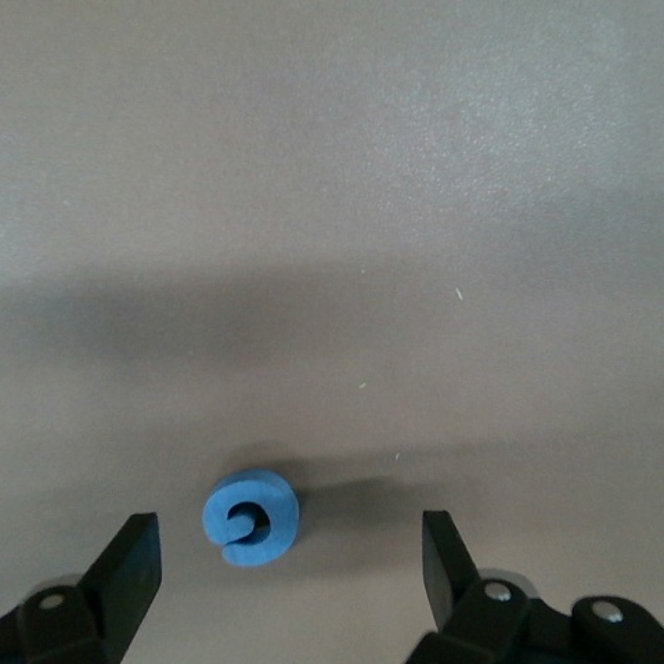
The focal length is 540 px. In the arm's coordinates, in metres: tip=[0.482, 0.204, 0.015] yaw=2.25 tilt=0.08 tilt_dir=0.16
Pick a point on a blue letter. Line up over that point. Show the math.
Blue letter: pixel (252, 519)
Spot straight below the gripper: (294, 504)
Offset right in the picture: about -0.014 m
Offset up in the picture: about -0.005 m
Picture right, in the arm's axes = (cos(yaw), sin(yaw)) = (cos(2.25), sin(2.25)) = (-0.628, 0.778)
Picture up, in the arm's axes = (-sin(yaw), cos(yaw)) = (-0.778, -0.628)
Move = offset right * picture right + offset up * picture up = -0.014 * (-0.628, 0.778) + (-0.005) * (-0.778, -0.628) = (0.013, -0.008) m
Goal = tip + move = (0.482, 0.204) + (0.013, -0.008) = (0.495, 0.196) m
Length of the move = sqrt(0.013^2 + (-0.008)^2) = 0.015 m
Lined up to begin with (within 0.02 m)? 0.015 < 0.02, so yes
